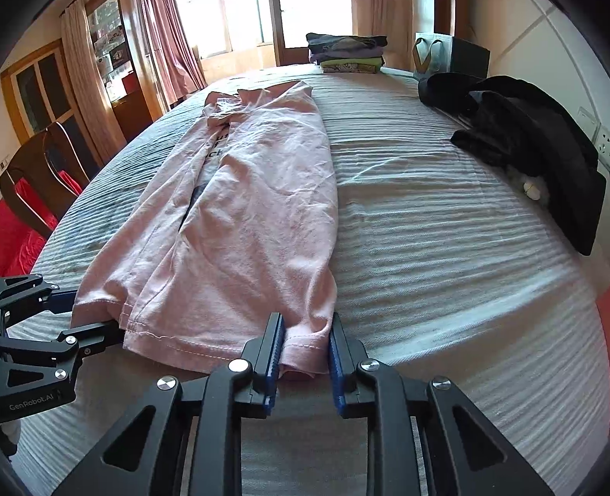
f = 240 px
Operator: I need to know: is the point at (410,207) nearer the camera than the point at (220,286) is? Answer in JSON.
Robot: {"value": false}
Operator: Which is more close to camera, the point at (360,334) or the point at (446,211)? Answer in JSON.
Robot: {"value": "point at (360,334)"}
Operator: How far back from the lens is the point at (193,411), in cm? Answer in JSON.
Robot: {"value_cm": 5.9}
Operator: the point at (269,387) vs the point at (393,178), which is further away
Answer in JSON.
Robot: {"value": "point at (393,178)"}
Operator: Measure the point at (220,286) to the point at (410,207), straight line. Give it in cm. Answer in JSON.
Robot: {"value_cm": 15.6}
